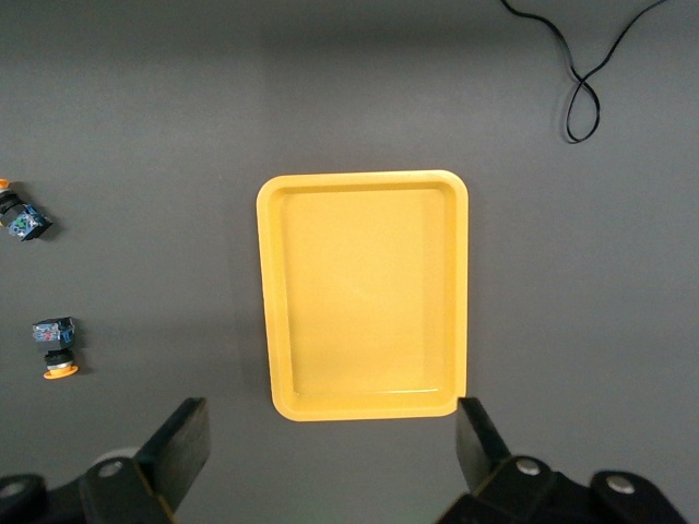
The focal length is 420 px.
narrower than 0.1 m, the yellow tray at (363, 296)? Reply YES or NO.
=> NO
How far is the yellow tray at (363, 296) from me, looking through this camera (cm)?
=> The camera is 57.4 cm from the yellow tray at (363, 296).
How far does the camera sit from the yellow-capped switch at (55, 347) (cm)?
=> Close to 57.1 cm.
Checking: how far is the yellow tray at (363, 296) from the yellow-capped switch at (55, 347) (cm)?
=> Roughly 42.6 cm in a straight line.
